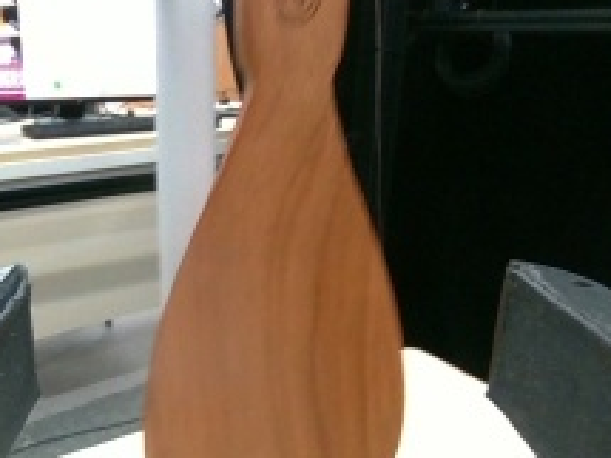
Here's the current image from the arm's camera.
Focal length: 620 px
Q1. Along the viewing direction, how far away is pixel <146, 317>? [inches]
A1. 89.8 inches.

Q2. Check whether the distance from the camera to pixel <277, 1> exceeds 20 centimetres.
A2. No.

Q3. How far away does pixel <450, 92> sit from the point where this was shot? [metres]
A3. 1.621 metres.

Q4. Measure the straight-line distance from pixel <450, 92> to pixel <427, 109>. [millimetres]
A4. 80 millimetres.

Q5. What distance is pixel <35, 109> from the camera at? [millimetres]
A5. 1775 millimetres.

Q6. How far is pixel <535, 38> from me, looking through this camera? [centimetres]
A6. 142.6 centimetres.

